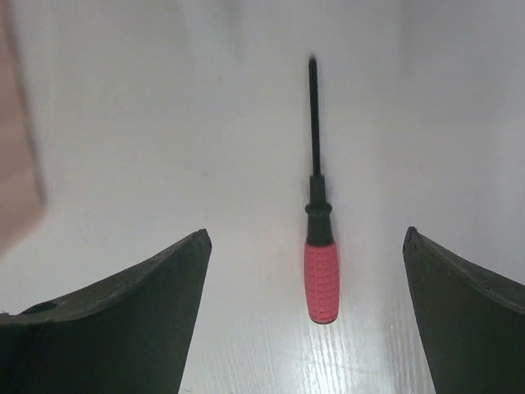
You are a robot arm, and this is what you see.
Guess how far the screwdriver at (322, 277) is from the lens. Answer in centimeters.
approximately 22.2cm
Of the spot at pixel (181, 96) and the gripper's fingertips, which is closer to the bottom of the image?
the gripper's fingertips
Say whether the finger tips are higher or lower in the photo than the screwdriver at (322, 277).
higher
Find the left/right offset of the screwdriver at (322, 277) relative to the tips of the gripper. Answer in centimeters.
right by 1.0cm
